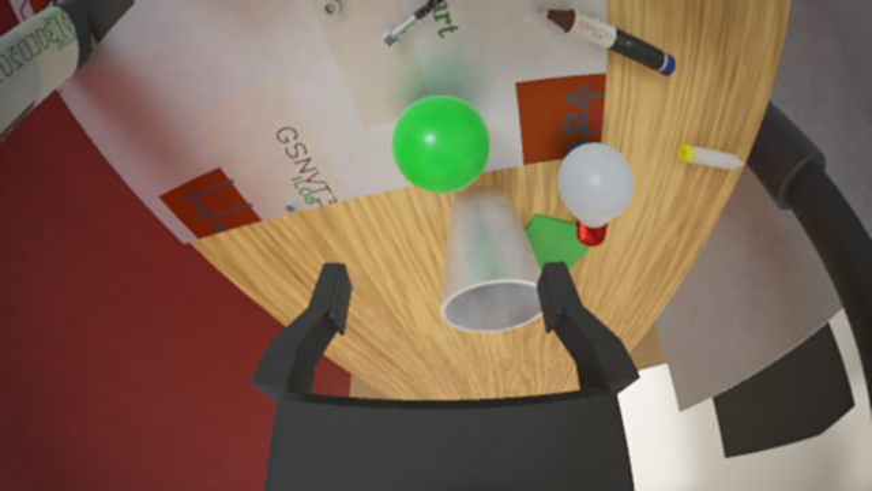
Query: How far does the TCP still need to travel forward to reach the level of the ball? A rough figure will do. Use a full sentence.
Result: The along-axis distance from the fingertips to the ball works out to 63 millimetres.
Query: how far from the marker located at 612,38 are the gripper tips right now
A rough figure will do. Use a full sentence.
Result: The marker located at 612,38 is located 156 millimetres from the end effector's fingertips.
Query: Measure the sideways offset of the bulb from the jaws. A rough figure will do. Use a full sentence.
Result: The TCP must translate sideways to align with the bulb, by 93 millimetres to the right.
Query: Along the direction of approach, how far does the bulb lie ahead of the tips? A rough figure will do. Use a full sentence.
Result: Along the gripper's pointing direction, the bulb lies ahead of the fingertips by 71 millimetres.
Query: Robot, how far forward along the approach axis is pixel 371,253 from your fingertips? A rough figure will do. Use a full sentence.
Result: The remaining forward travel before the fingers are even with pixel 371,253 is 124 millimetres.
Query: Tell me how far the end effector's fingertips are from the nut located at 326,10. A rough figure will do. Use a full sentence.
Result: From the end effector fingertips to the nut located at 326,10 it is 150 millimetres.
